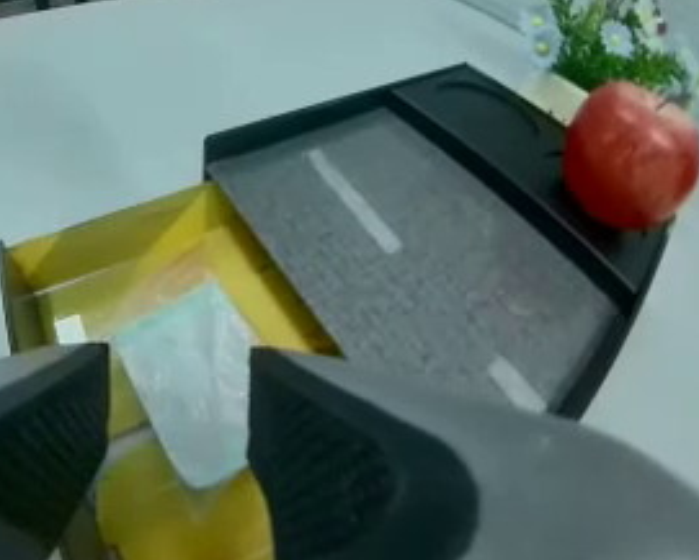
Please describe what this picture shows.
The picture shows a gripper above an open yellow compartment holding a pale, translucent item, beside a black-edged grey surface with a red apple and small flowers near its far end, all on a light tabletop.
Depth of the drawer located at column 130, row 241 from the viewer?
0.20 m
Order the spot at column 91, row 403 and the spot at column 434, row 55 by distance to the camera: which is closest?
the spot at column 91, row 403
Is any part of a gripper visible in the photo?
Yes, it is.
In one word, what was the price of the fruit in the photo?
Unknown
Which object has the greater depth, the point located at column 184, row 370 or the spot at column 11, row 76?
the spot at column 11, row 76
